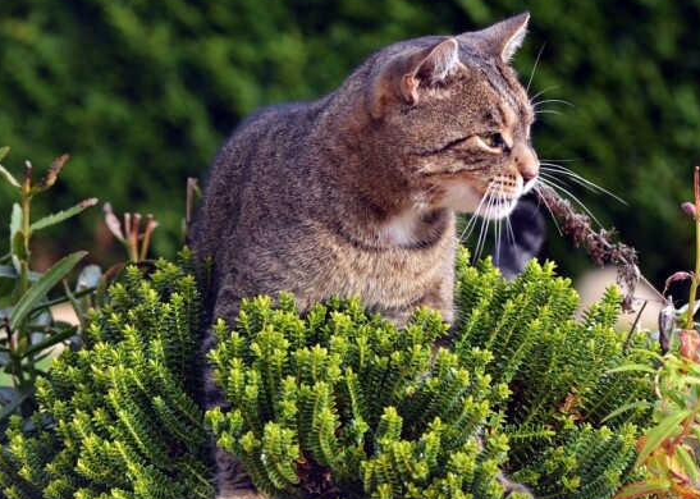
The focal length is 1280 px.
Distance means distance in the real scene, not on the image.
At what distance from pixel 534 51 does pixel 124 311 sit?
420cm

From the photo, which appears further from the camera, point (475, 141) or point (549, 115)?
point (549, 115)

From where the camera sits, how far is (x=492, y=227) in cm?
574

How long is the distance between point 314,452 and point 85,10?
194 inches

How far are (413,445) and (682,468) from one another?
608 mm

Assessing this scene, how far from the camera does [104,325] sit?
3.25m

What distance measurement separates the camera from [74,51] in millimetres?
7081

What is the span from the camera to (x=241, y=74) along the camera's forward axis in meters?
7.00

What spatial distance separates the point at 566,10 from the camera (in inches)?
277

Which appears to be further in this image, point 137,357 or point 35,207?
point 35,207

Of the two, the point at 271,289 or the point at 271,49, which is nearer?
the point at 271,289

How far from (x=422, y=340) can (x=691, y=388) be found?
2.06ft

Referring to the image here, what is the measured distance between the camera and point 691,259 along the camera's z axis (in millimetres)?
7532

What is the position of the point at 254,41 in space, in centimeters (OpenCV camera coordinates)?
(-53, -115, 711)

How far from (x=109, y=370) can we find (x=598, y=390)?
114cm

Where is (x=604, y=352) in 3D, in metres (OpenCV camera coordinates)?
(0.60, 0.24, 3.01)

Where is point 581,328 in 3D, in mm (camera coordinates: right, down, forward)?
(563, 191, 3105)

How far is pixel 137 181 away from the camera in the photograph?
715 cm

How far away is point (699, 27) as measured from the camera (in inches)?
286

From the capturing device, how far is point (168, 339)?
3.12 m

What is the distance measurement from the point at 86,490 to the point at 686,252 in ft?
17.8
